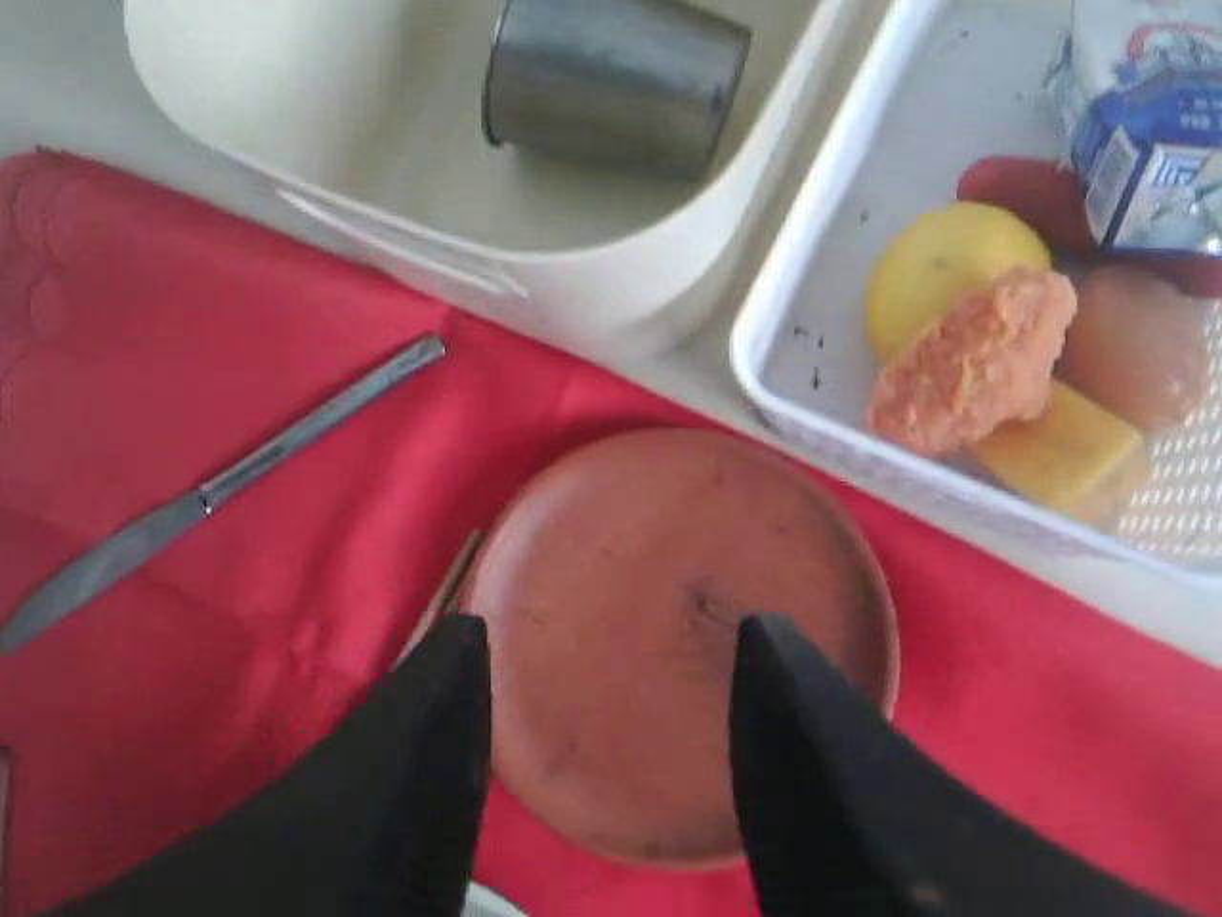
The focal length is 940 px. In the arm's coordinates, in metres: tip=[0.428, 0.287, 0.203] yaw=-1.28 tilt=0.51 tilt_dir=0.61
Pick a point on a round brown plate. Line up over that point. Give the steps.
Round brown plate: pixel (617, 577)
Going straight down, the gripper lands at: (702, 591)
Offset right in the picture ≈ -0.030 m
Offset up in the picture ≈ 0.004 m
Picture right, in the arm's axes = (cos(yaw), sin(yaw)) = (cos(-1.28), sin(-1.28)) = (0.287, -0.958)
Picture up, in the arm's axes = (-sin(yaw), cos(yaw)) = (0.958, 0.287)
Move = offset right × picture right + offset up × picture up = -0.030 × (0.287, -0.958) + 0.004 × (0.958, 0.287) = (-0.005, 0.030) m
Goal = tip + move = (0.428, 0.287) + (-0.005, 0.030) = (0.423, 0.317) m
Length of the move = √((-0.005)² + 0.030²) = 0.030 m
Lined up before the move (within 0.02 m)? 0.030 ≥ 0.02, so no
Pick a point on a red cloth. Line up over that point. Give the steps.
Red cloth: pixel (172, 329)
Going straight down, the gripper lands at: (702, 591)
Offset right in the picture ≈ -0.210 m
Offset up in the picture ≈ 0.097 m
Picture right, in the arm's axes = (cos(yaw), sin(yaw)) = (cos(-1.28), sin(-1.28)) = (0.287, -0.958)
Picture up, in the arm's axes = (-sin(yaw), cos(yaw)) = (0.958, 0.287)
Move = offset right × picture right + offset up × picture up = -0.210 × (0.287, -0.958) + 0.097 × (0.958, 0.287) = (0.033, 0.229) m
Goal = tip + move = (0.428, 0.287) + (0.033, 0.229) = (0.461, 0.516) m
Length of the move = √(0.033² + 0.229²) = 0.231 m
Lined up before the move (within 0.02 m)? 0.231 ≥ 0.02, so no
